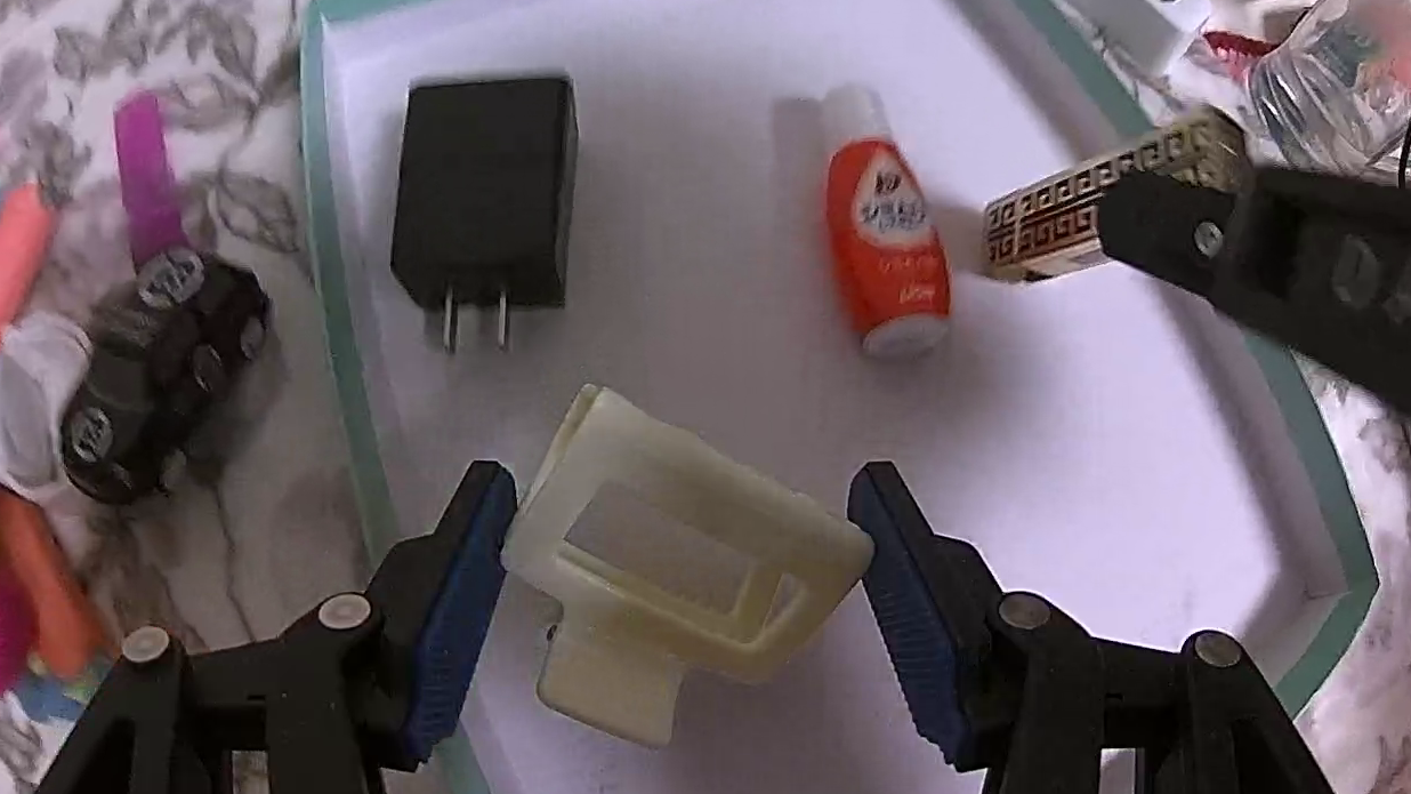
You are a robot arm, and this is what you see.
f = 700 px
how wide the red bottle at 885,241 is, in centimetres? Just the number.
2.5
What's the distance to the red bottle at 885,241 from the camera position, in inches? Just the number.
6.3
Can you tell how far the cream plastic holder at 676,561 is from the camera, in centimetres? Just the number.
14.5
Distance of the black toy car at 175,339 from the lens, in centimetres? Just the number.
13.2
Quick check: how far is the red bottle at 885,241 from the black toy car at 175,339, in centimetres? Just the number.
16.8
